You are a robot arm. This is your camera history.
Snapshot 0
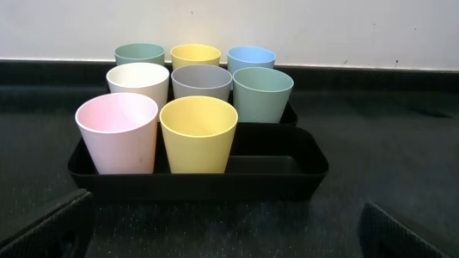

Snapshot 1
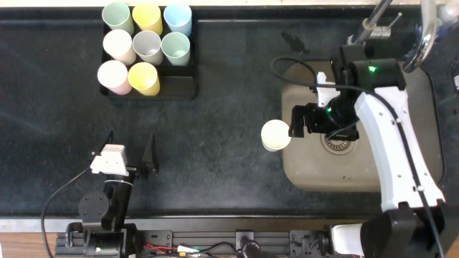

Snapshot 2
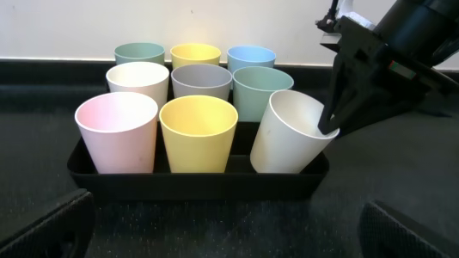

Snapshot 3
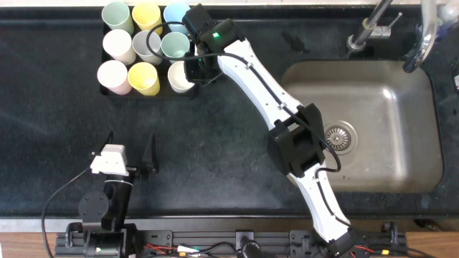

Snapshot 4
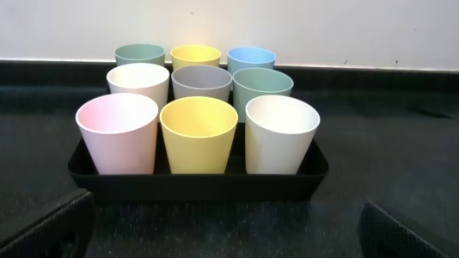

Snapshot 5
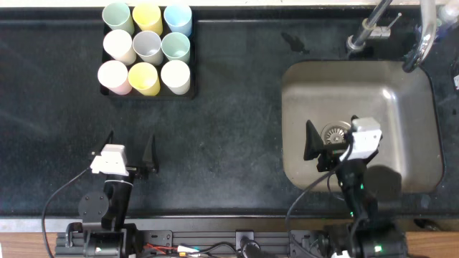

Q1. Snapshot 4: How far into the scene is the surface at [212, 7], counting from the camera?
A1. roughly 0.441m

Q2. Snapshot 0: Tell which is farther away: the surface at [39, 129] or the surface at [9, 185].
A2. the surface at [39, 129]

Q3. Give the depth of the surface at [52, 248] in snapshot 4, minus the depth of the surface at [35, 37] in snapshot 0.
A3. -0.355m

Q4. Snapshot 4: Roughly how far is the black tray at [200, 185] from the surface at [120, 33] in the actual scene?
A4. roughly 0.311m

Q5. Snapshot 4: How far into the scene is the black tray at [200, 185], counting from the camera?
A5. roughly 0.273m

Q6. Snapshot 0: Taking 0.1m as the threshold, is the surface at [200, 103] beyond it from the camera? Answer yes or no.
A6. yes

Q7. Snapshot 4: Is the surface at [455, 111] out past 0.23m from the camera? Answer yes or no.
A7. yes

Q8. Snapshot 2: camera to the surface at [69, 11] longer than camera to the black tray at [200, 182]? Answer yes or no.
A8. yes

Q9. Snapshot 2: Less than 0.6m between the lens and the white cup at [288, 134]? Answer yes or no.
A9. yes

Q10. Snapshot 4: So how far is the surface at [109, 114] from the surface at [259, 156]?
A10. roughly 0.161m

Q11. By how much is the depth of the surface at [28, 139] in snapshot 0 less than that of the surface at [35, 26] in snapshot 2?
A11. 0.071m

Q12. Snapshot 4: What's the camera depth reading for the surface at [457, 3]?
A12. roughly 0.492m

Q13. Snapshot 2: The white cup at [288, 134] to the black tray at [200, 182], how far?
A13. roughly 0.094m

